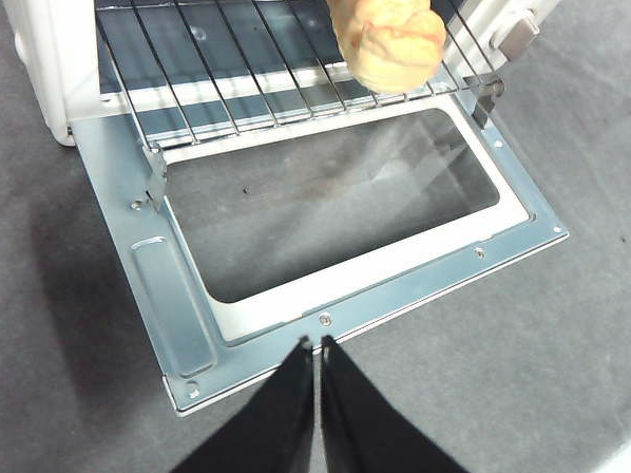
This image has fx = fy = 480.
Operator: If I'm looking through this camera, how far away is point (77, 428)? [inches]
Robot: 9.2 inches
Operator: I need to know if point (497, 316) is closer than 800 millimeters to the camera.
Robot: yes
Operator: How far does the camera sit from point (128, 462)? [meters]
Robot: 0.235 meters
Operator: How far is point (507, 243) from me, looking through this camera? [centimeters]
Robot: 32.3 centimeters
